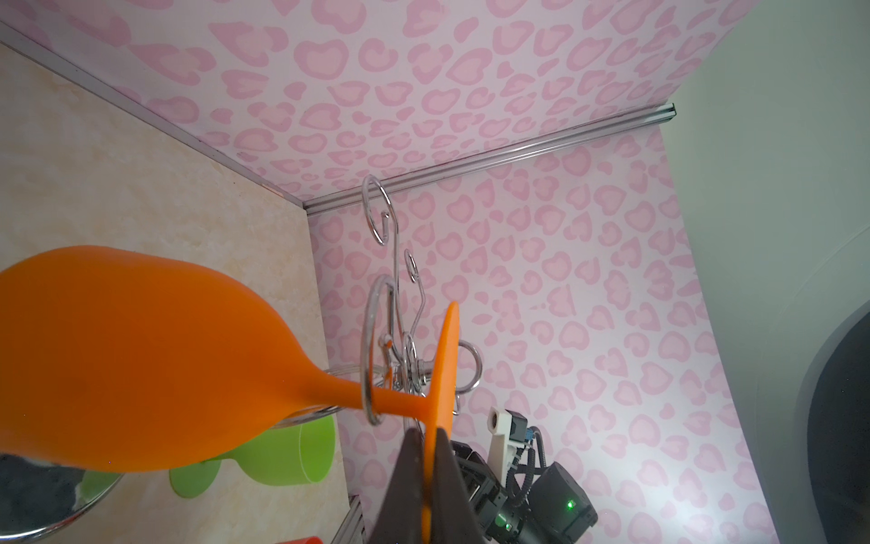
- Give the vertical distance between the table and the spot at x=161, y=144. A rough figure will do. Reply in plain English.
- Relative to the table, the height of the spot at x=161, y=144 is 0 millimetres.
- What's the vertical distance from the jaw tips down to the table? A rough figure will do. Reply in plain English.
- To bring its tips level with the table, the hand must descend 347 millimetres.
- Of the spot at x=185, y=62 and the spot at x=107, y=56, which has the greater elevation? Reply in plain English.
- Of the spot at x=185, y=62 and the spot at x=107, y=56, the spot at x=185, y=62 is higher.
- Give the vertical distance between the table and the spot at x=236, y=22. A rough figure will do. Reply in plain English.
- Measured up from the table, the spot at x=236, y=22 is at 174 millimetres.
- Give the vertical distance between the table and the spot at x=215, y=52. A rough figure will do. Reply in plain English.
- The spot at x=215, y=52 is 125 millimetres above the table.
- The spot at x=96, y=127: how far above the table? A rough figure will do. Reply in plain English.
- The spot at x=96, y=127 is 0 millimetres above the table.
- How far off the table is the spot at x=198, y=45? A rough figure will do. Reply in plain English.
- Relative to the table, the height of the spot at x=198, y=45 is 116 millimetres.
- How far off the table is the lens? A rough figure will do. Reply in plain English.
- The lens's height over the table is 370 millimetres.
